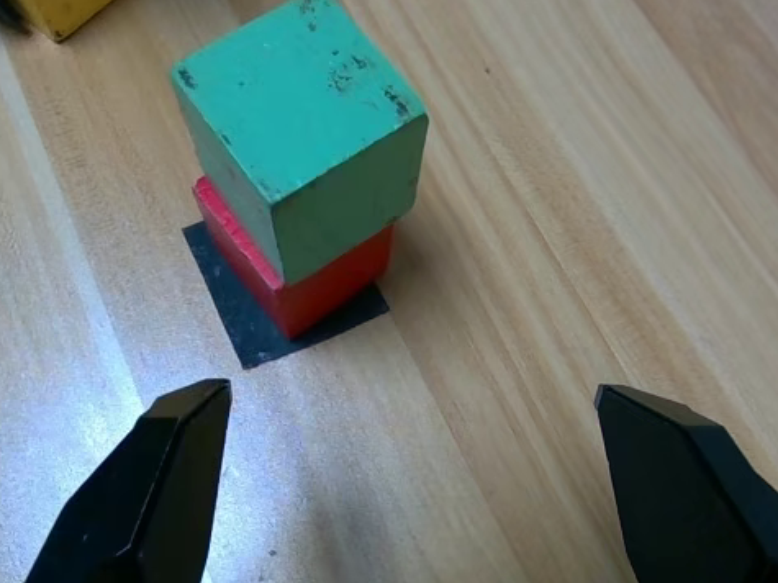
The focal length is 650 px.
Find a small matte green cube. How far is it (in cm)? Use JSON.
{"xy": [300, 128], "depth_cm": 13.4}
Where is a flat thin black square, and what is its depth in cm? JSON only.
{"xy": [249, 329], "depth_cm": 20.4}
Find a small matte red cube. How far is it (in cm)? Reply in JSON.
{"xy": [321, 277], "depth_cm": 17.7}
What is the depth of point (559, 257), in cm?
21.4
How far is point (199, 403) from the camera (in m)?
0.111
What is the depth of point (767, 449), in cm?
19.4
